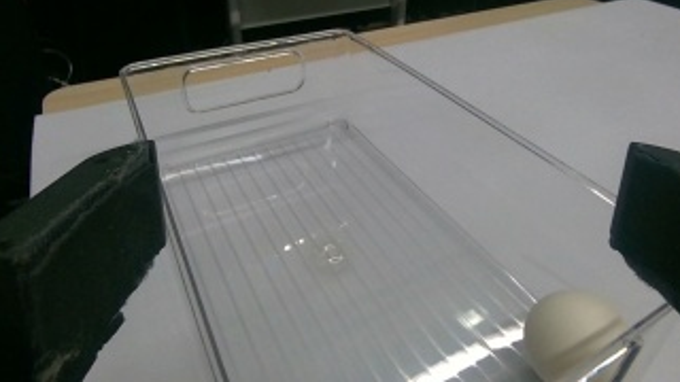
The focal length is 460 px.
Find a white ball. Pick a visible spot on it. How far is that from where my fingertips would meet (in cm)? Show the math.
Where the fingertips would meet: pixel (388, 153), depth ≈ 11.2 cm
White ball: pixel (572, 323), depth ≈ 17.3 cm
Forward = object depth - fingertip depth = 17.3 - 11.2 = 6.1 cm
Right of the fingertips ≈ 7.6 cm
Down from the fingertips ≈ 6.8 cm
Distance = sqrt(forward^2 + right^2 + down^2) = sqrt(6.1^2 + 7.6^2 + 6.8^2) = 11.9 cm
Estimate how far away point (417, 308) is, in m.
0.23
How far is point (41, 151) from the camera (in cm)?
33.3
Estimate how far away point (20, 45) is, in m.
1.16
